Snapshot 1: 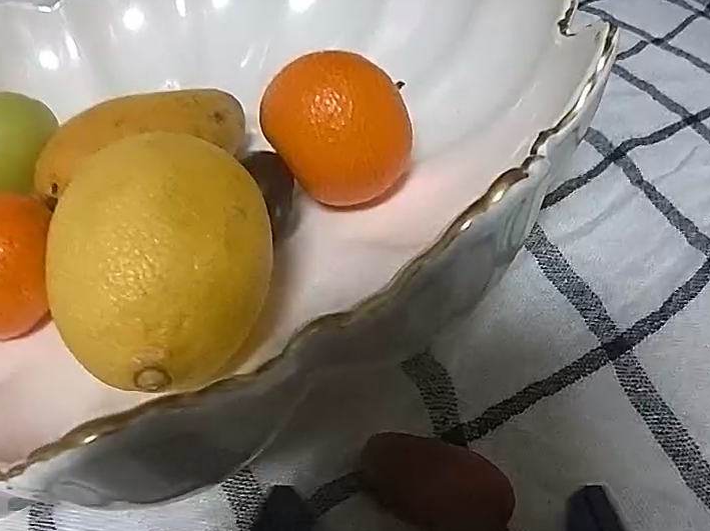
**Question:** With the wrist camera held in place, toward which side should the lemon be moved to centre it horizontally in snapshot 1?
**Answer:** right

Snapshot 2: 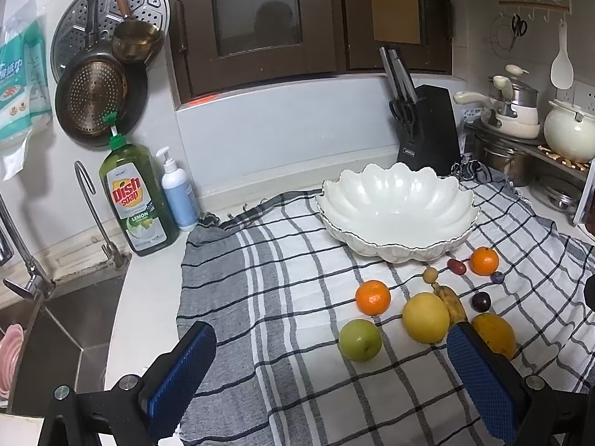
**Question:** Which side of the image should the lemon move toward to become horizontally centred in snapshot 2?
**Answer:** left

